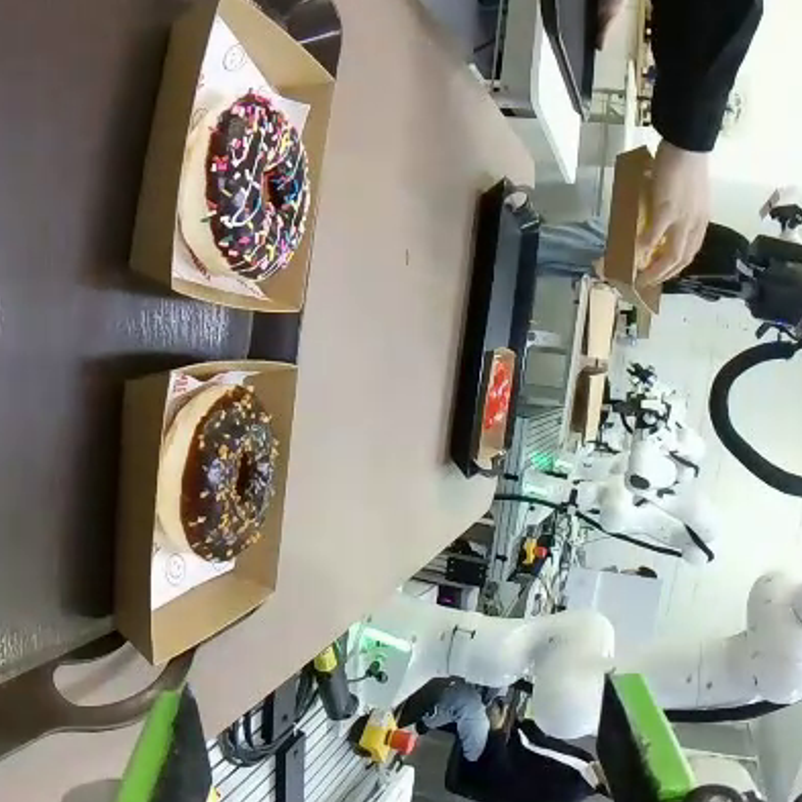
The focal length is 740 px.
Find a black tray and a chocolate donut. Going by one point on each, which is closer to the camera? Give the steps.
Black tray: at (13, 321), depth ~ 25.8 cm
Chocolate donut: at (217, 449), depth ~ 35.9 cm
Comparison: 25.8 < 35.9
Closer to the camera: black tray
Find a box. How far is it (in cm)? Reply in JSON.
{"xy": [158, 252], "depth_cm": 30.1}
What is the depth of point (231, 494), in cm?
37.7
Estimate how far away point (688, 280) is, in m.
0.72
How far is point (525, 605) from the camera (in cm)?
268.1
